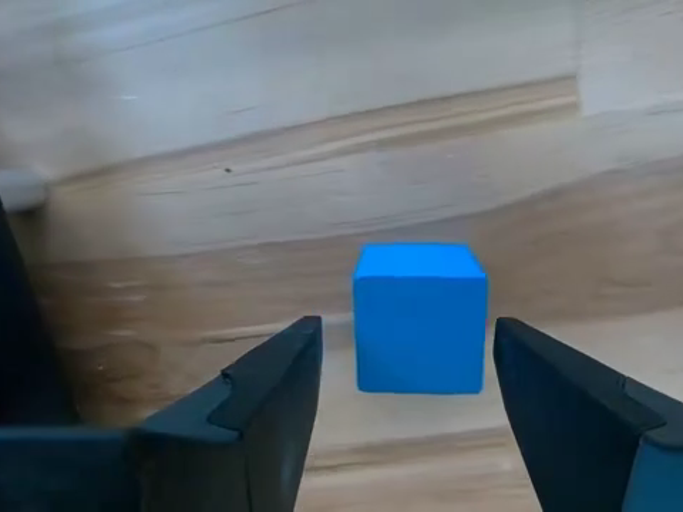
Input: What's the depth to the blue cube near x=417, y=316? [inches] A rough figure will do. Use a full sentence.
Output: The blue cube near x=417, y=316 appears at a camera distance of 4 inches.
Input: Camera distance of the surface at x=347, y=239? [inches] A rough figure will do. Use a full sentence.
Output: Relative to the camera, the surface at x=347, y=239 sits at a depth of 5 inches.
Input: How far does the surface at x=107, y=471 sit from the surface at x=347, y=239? [inches] A rough figure will do. Reply in plain English.
Output: Straight-line distance, the surface at x=347, y=239 to the surface at x=107, y=471: 4 inches.
Input: How far away does the surface at x=619, y=196 sit from the point where this was shot? [inches] A rough figure will do. Use a full sentence.
Output: Measured from the camera, the surface at x=619, y=196 is 5 inches away.
